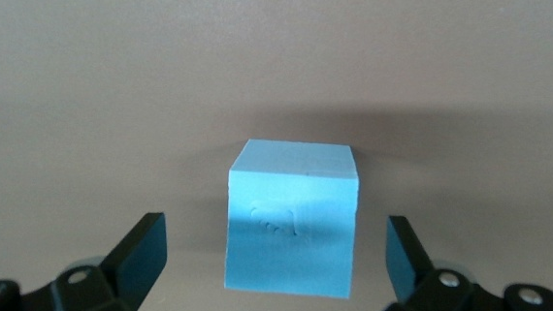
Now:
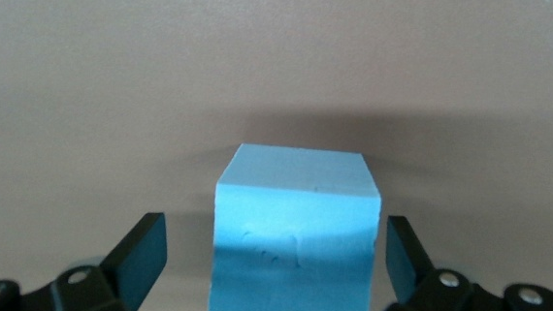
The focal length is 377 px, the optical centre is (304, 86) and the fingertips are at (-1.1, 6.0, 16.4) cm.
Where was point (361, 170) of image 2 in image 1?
[347, 158]
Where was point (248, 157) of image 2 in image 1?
[254, 150]
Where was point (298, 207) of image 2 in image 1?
[294, 188]
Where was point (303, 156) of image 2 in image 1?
[299, 148]
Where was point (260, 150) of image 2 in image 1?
[264, 144]
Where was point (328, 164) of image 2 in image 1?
[319, 154]
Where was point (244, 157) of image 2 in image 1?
[251, 150]
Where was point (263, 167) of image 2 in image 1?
[266, 157]
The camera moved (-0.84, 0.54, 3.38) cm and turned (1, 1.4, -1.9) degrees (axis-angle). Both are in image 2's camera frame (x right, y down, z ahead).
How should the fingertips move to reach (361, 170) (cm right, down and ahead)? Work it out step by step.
Same point in image 1: (347, 158)
Lens distortion: small
With the camera's turn undone = (347, 158) rotated by (-1, -1.4, 1.9) degrees = (335, 166)
Disparity in x = 335 - 361 = -26 px
Pixels from centre = 335 - 304 = 31 px
Depth = (focal length * move right - pixels from centre * move ahead) / disparity = (377 * (-0.84) - 31 * 3.38) / (-26) = (-316.68 - 104.78) / (-26) = -421.46 / (-26) = 16.2 cm
Right of the camera = (x - centre x) * depth / focal length = (361 - 304) * 16.2 / 377 = 2.4 cm
Down from the camera = (y - centre y) * depth / focal length = (170 - 86) * 16.2 / 377 = 3.6 cm
From the fingertips = (right, down, depth) - fingertips = (2.4, 3.6, 16.2) - (-1.1, 6.0, 16.4) = (3.5, -2.4, -0.2) cm
Would closing now pinch that exact spot? no
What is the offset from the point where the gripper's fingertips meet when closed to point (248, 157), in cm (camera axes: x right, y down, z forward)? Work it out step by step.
Same point in image 1: (254, 150)
Lens distortion: small
With the camera's turn undone = (254, 150) rotated by (-1, -1.4, 1.9) degrees = (242, 155)
Disparity in x = 242 - 248 = -6 px, too small to triangulate
Estimated depth ~ 16.4 cm
Right of the camera = (x - centre x) * depth / focal length = (248 - 304) * 16.4 / 377 = -2.4 cm
Down from the camera = (y - centre y) * depth / focal length = (157 - 86) * 16.4 / 377 = 3.1 cm
From the fingertips = (right, down, depth) - fingertips = (-2.4, 3.1, 16.4) - (-1.1, 6.0, 16.4) = (-1.3, -2.9, 0.0) cm
Would closing now pinch that exact spot? no
